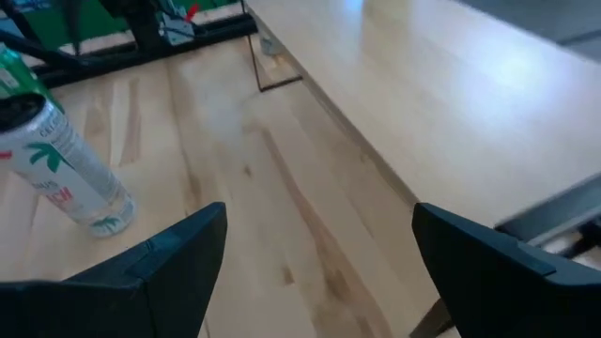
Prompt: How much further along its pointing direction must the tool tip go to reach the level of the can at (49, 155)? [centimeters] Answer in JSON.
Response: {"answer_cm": 13.4}

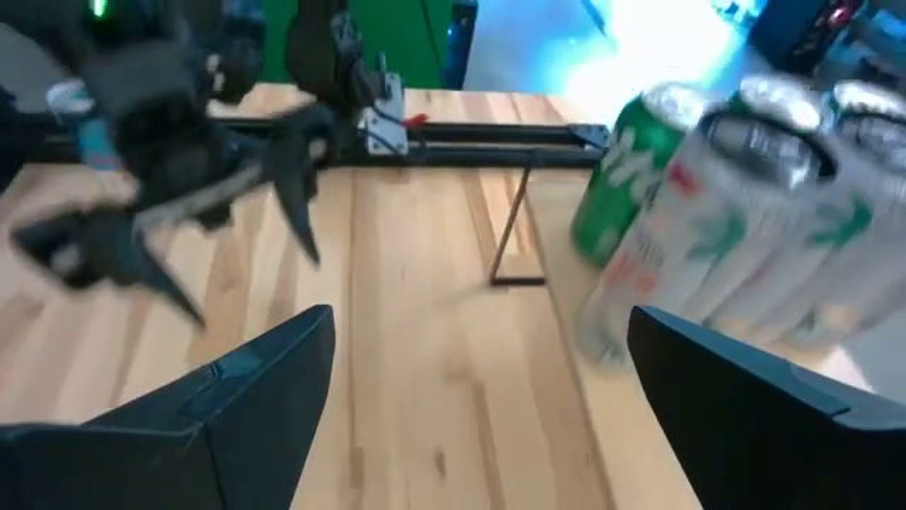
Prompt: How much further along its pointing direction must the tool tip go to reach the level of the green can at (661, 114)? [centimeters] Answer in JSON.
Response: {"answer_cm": 16.0}

